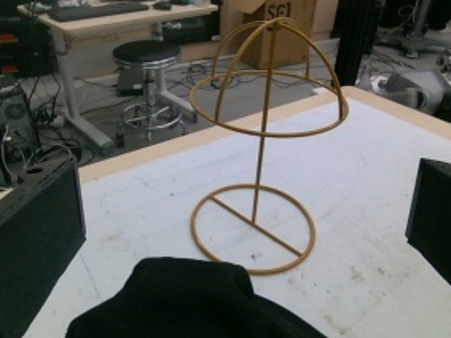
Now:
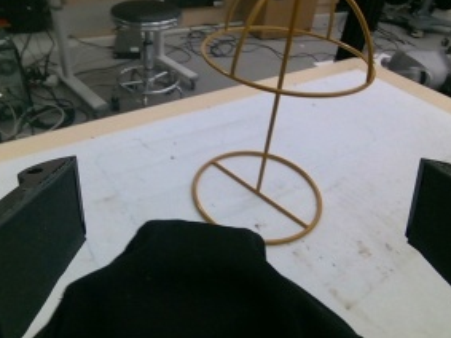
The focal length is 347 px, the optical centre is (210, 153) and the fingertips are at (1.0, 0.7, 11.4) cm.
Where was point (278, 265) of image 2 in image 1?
[273, 294]
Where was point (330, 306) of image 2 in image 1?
[324, 333]
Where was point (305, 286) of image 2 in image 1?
[299, 313]
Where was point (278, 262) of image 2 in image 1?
[274, 291]
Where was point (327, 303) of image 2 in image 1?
[321, 330]
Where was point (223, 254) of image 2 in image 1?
[204, 289]
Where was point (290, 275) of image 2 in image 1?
[286, 303]
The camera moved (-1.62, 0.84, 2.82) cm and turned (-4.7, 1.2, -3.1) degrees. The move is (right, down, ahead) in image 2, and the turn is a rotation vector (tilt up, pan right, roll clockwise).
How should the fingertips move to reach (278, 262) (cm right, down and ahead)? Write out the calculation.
In image 1: (274, 291)
Lens distortion: small
Without the rotation = (274, 291) rotated by (4.7, -1.2, 3.1) degrees = (258, 262)
Parallax in x = 258 − 278 = -20 px
Pixels from centre = 258 − 210 = 48 px
Depth = (focal length × move right − pixels from centre × move ahead) / parallax = (347 × (-1.62) − 48 × 2.82) / (-20) = (-562.14 − 135.36) / (-20) = -697.5 / (-20) = 34.9 cm
Right of the camera = (x − centre x) × depth / focal length = (278 − 210) × 34.9 / 347 = 6.8 cm
Down from the camera = (y − centre y) × depth / focal length = (262 − 153) × 34.9 / 347 = 11.0 cm
Offset = (right, down, depth) − fingertips = (6.8, 11.0, 34.9) − (1.0, 0.7, 11.4) = (5.8, 10.3, 23.5) cm
Between the fingers? no
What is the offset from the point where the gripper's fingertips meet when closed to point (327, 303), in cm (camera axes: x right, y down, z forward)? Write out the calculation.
In image 1: (321, 330)
Lens distortion: small
Without the rotation = (321, 330) rotated by (4.7, -1.2, 3.1) degrees = (301, 300)
Parallax in x = 301 − 327 = -26 px
Pixels from centre = 301 − 210 = 91 px
Depth = (focal length × move right − pixels from centre × move ahead) / parallax = (347 × (-1.62) − 91 × 2.82) / (-26) = (-562.14 − 256.62) / (-26) = -818.76 / (-26) = 31.5 cm
Right of the camera ≈ 10.7 cm
Down from the camera ≈ 13.8 cm
Offset = (right, down, depth) − fingertips = (10.7, 13.8, 31.5) − (1.0, 0.7, 11.4) = (9.7, 13.1, 20.1) cm
Between the fingers? no
